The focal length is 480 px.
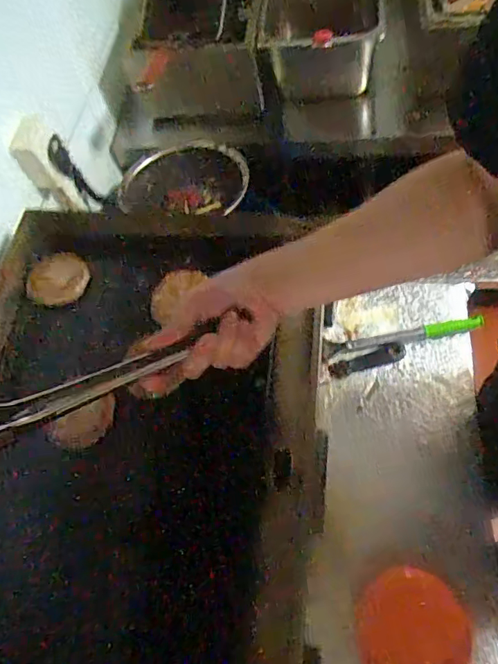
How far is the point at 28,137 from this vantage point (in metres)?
0.868

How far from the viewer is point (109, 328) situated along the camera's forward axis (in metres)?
0.793

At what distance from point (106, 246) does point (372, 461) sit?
53.9 cm

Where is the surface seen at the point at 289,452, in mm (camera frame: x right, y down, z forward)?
(59, 172, 664)

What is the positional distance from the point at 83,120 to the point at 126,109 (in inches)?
3.87

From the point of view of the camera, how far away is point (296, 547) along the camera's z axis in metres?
0.640

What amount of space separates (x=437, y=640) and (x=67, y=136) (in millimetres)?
1096

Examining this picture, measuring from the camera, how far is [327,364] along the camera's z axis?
0.790m

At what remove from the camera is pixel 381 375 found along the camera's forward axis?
776 millimetres

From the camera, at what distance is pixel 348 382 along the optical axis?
0.776m

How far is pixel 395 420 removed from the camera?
0.737m

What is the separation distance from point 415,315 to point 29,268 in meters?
0.627

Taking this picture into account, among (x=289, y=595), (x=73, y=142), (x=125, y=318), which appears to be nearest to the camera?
(x=289, y=595)

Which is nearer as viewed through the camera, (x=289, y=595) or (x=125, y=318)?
(x=289, y=595)

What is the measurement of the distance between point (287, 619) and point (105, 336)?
0.497 m

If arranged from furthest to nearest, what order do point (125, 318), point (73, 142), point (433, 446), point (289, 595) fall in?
point (73, 142), point (125, 318), point (433, 446), point (289, 595)

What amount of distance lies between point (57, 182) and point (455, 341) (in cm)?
76.4

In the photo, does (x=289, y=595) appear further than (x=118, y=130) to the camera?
No

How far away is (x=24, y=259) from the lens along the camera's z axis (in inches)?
28.87

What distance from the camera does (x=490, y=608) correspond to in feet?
1.905

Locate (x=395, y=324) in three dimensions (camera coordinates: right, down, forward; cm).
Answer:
(26.4, -1.1, 82.9)

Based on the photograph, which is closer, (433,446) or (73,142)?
(433,446)

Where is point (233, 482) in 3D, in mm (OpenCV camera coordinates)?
(-20, 210, 653)
